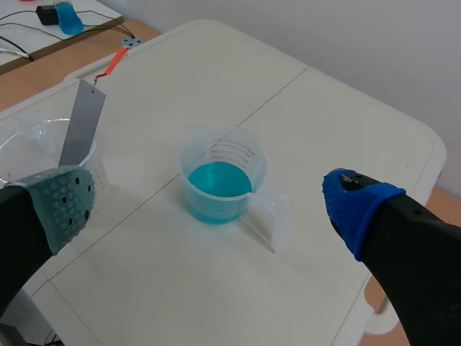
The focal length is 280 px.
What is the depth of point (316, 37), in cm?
63.6
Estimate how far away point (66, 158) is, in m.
0.302
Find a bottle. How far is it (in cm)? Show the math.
Pixel: (70, 25)
Opposite edges: (59, 18), (76, 14)
Apparent size = sqrt((76 - 59)^2 + (18 - 14)^2) = 17 px
True size ≈ 5.3 cm
Depth = focal length * true size / apparent size = 280 * 5.3 / 17 = 87.3 cm
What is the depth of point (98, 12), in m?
0.979
